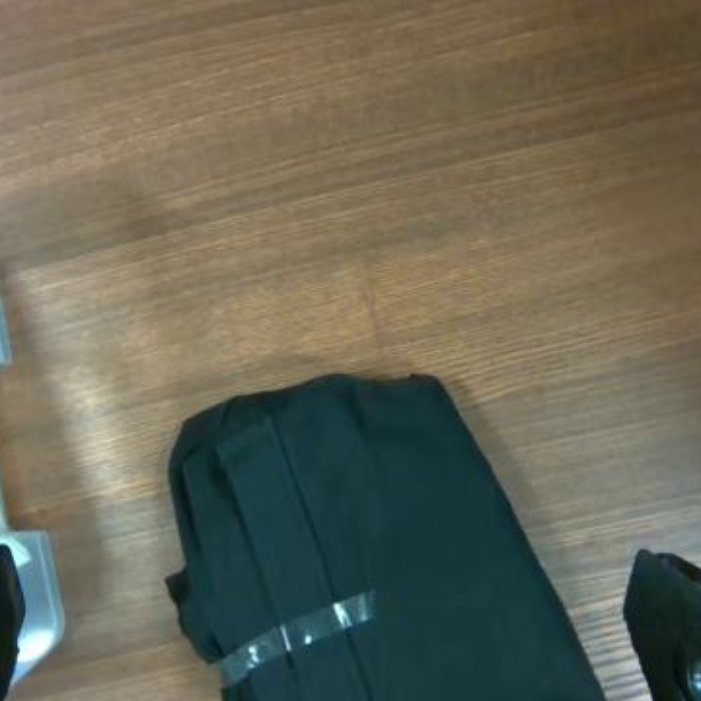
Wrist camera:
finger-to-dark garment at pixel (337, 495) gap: 22.2 centimeters
